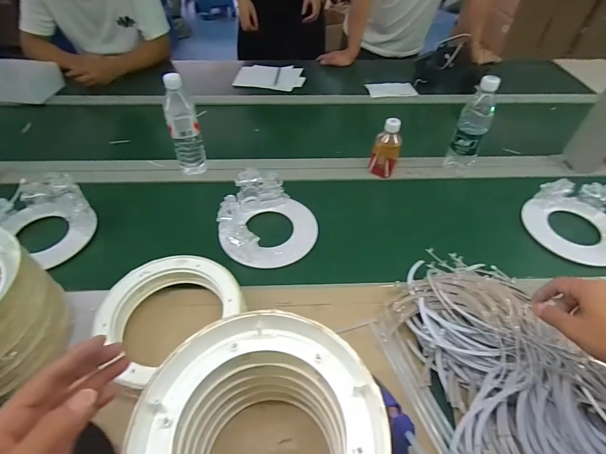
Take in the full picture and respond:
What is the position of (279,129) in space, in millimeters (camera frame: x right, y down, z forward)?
(-82, -340, 1202)

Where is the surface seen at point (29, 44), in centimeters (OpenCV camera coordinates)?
(-94.8, -63.2, 119.3)

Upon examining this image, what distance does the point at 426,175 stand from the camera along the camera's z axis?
0.83 metres

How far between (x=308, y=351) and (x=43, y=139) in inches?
48.83

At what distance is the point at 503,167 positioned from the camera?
80.6 centimetres

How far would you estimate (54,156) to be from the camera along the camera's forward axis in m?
1.16

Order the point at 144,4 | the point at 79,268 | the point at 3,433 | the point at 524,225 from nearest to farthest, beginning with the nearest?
the point at 3,433
the point at 79,268
the point at 524,225
the point at 144,4

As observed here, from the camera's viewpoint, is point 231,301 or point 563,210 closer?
point 231,301

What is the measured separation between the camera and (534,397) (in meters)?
0.44

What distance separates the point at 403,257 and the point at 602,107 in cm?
57.7

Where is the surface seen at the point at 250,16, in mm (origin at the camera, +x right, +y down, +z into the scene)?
(-218, -871, 1428)

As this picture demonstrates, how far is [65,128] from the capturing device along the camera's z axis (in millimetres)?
1184

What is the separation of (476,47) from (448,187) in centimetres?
78.0

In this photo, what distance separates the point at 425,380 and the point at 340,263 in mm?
370

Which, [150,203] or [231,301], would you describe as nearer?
[231,301]

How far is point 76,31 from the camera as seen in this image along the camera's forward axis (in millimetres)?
1256

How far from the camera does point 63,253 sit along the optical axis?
0.63 metres

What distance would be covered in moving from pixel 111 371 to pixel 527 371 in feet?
1.58

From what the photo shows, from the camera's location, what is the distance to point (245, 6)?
141.5 cm

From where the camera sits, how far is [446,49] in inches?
49.57

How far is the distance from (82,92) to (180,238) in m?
0.67

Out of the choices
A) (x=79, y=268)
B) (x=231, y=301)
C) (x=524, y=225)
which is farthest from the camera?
(x=524, y=225)

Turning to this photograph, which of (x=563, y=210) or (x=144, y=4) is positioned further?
(x=144, y=4)
